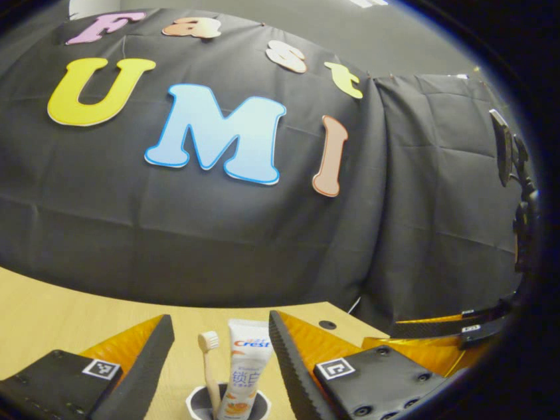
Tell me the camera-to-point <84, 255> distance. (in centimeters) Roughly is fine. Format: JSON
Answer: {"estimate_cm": 39}
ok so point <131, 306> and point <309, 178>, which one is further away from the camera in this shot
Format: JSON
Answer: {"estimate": "point <309, 178>"}
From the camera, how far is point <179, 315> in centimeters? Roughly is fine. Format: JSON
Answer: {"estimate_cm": 41}
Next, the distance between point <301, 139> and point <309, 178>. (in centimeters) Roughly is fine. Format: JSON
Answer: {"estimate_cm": 17}
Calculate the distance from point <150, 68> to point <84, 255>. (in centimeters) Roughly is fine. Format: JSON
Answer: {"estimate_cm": 77}
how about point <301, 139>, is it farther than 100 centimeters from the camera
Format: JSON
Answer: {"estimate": false}
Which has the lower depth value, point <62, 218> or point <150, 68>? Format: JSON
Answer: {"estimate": "point <62, 218>"}
